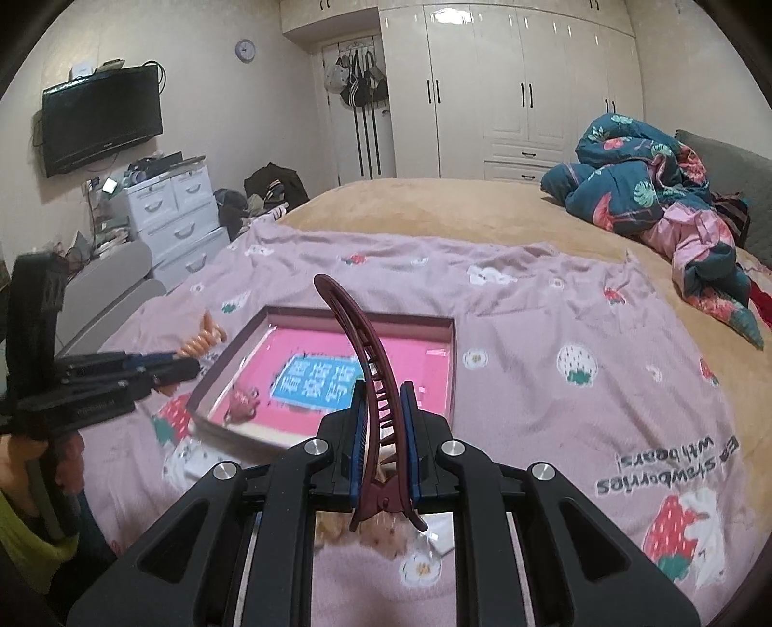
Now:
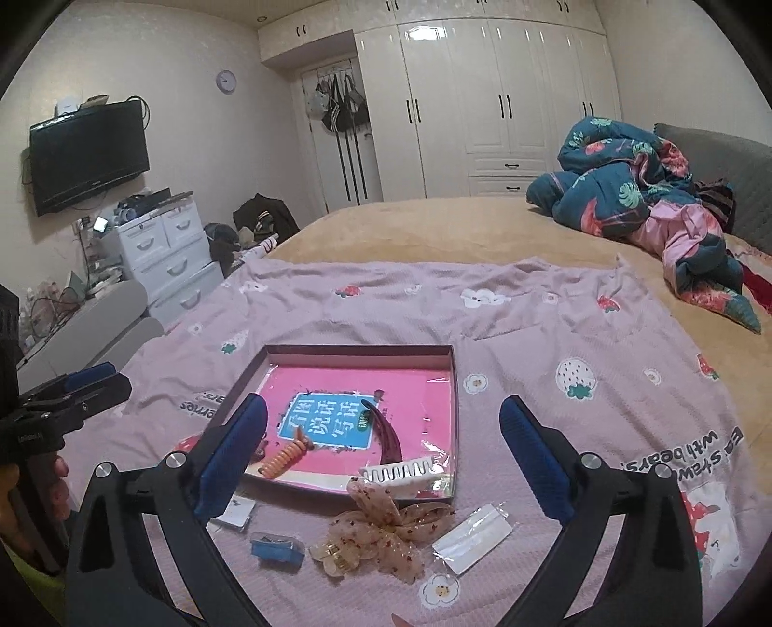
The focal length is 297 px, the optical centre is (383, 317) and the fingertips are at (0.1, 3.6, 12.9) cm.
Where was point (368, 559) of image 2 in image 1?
[350, 529]
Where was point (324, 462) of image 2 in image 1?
[314, 425]
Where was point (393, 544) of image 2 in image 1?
[377, 514]
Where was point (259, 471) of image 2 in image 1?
[248, 430]
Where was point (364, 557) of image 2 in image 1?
[345, 527]
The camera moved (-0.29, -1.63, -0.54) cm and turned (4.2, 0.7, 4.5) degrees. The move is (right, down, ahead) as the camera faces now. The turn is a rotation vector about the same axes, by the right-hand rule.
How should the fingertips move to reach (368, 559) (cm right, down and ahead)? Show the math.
In image 1: (350, 529)
Lens distortion: too large to triangulate
Depth ~ 18.7 cm
Right of the camera ~ -1.3 cm
Down from the camera ~ 20.3 cm
Offset = (right, down, depth) - fingertips = (-1.3, 20.3, 18.7) - (0.1, 3.6, 12.9) = (-1.4, 16.7, 5.8) cm
Would the fingertips close on that exact spot? no
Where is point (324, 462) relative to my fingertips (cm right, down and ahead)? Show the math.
In image 1: (314, 425)
Lens distortion: too large to triangulate
Depth ~ 30.8 cm
Right of the camera ~ -6.8 cm
Down from the camera ~ 16.7 cm
Offset = (right, down, depth) - fingertips = (-6.8, 16.7, 30.8) - (0.1, 3.6, 12.9) = (-6.9, 13.1, 17.9) cm
Would the fingertips close on that exact spot? no
